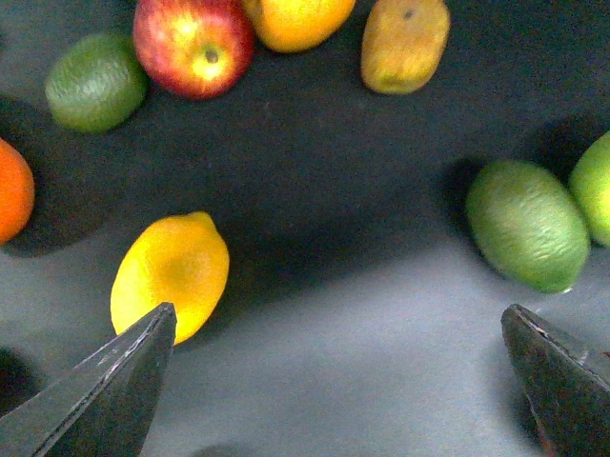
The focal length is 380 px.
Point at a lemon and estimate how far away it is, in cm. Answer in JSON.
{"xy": [172, 274], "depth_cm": 21.3}
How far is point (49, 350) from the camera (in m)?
0.276
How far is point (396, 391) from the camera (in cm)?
24.3
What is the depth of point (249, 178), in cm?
28.5
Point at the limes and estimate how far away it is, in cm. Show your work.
Pixel: (526, 224)
Opposite edges: (501, 274), (553, 176)
Size in pixels = √((553 − 501)² + (274 − 176)²) = 111 px
True size ≈ 6.3 cm
Depth = focal length × true size ÷ size in pixels = 380 × 6.3 ÷ 111 = 21.6 cm
